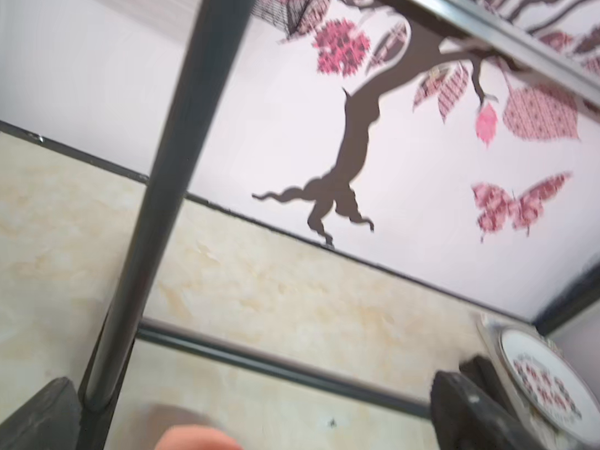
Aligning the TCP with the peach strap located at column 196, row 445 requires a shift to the left.
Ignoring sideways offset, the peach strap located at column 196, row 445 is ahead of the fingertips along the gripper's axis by 14 cm.
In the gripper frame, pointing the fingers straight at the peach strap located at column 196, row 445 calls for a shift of 5 cm to the left and 25 cm down.
